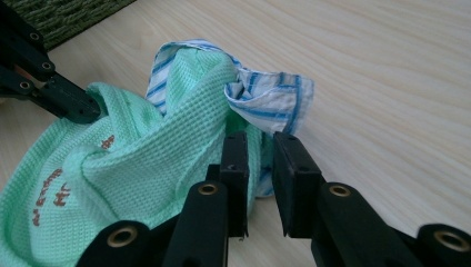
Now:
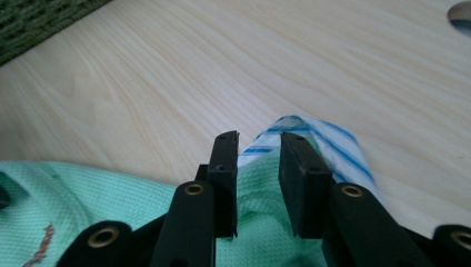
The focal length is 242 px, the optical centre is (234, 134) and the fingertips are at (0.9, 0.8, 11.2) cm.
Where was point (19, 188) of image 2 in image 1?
[104, 106]
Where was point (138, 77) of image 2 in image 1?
[193, 33]
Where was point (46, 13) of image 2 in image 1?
out of view
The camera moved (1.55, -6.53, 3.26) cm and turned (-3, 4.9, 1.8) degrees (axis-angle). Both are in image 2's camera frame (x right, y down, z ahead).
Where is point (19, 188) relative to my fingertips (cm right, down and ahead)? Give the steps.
In image 1: (104, 106)
Lens distortion: small
Corrected for the turn = (104, 106) rotated by (3, -4.9, -1.8) degrees = (74, 96)
Parallax in y = 96 - 188 = -92 px
Pixels from centre = 96 - 134 = -38 px
Depth = (focal length * move down - pixels from centre * move ahead) / parallax = (242 * (-6.53) - (-38) * 3.26) / (-92) = (-1580.26 - (-123.88)) / (-92) = -1456.38 / (-92) = 15.8 cm
Right of the camera ≈ -14.2 cm
Down from the camera ≈ 3.6 cm
Offset = (right, down, depth) - fingertips = (-14.2, 3.6, 15.8) - (0.9, 0.8, 11.2) = (-15.1, 2.8, 4.6) cm
Would the fingertips close on that exact spot? no
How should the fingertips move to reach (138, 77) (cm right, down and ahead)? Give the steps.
In image 1: (193, 33)
Lens distortion: small
Corrected for the turn = (193, 33) rotated by (3, -4.9, -1.8) degrees = (167, 17)
Parallax in y = 17 - 77 = -60 px
Pixels from centre = 17 - 134 = -117 px
Depth = (focal length * move down - pixels from centre * move ahead) / parallax = (242 * (-6.53) - (-117) * 3.26) / (-60) = (-1580.26 - (-381.42)) / (-60) = -1198.84 / (-60) = 20.0 cm
Right of the camera = (x - centre x) * depth / focal length = (138 - 234) * 20.0 / 242 = -7.9 cm
Down from the camera = (y - centre y) * depth / focal length = (77 - 134) * 20.0 / 242 = -4.7 cm
Offset = (right, down, depth) - fingertips = (-7.9, -4.7, 20.0) - (0.9, 0.8, 11.2) = (-8.8, -5.5, 8.8) cm
Would the fingertips close on that exact spot? no
